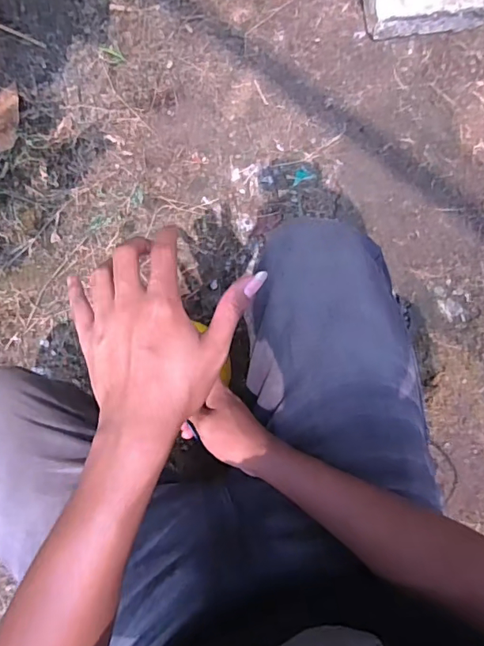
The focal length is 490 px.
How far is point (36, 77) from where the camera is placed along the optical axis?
2.584 feet

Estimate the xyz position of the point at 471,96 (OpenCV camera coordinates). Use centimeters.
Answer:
(38.8, -38.3, 81.7)

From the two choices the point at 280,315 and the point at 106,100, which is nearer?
the point at 280,315

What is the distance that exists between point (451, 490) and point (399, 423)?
1.187 ft

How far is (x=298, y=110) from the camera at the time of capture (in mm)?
815

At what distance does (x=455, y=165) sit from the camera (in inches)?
31.49

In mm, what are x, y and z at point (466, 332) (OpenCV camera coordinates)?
(350, 14, 769)

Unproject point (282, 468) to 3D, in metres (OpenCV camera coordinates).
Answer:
(0.036, 0.129, 0.438)

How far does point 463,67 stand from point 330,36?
23.3 centimetres

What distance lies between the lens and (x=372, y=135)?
809mm

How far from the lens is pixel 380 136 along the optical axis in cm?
80.9

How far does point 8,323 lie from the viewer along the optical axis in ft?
2.521

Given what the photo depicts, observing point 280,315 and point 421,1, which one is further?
point 421,1

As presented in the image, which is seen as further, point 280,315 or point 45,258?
point 45,258

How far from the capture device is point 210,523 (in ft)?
1.514

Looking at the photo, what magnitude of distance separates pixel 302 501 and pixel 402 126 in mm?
655

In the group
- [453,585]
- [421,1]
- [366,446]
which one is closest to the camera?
[453,585]

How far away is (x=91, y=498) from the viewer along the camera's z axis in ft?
0.939

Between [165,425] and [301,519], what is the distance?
0.699ft

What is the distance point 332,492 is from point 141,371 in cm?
21.6

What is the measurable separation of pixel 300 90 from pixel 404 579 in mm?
734

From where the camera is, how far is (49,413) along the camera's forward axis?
1.709 ft

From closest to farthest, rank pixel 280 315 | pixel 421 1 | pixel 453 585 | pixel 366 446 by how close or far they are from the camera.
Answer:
pixel 453 585
pixel 366 446
pixel 280 315
pixel 421 1
